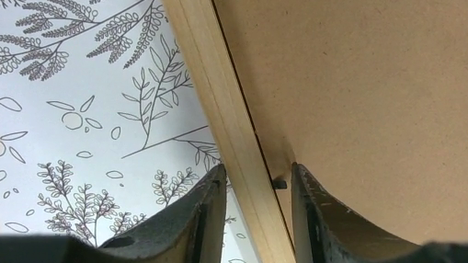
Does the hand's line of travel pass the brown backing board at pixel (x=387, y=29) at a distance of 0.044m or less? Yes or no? no
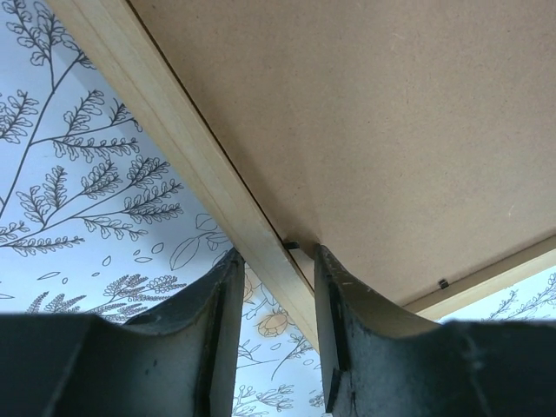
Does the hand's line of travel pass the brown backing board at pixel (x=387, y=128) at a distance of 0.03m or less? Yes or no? no
